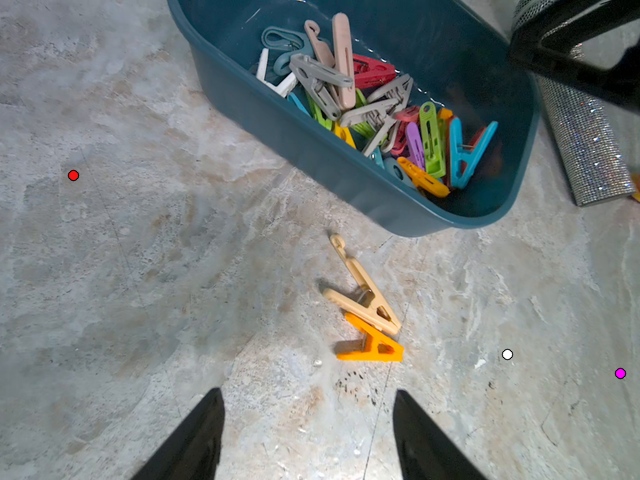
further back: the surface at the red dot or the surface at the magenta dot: surface at the magenta dot
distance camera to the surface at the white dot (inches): 8.8
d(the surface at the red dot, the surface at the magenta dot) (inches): 18.1
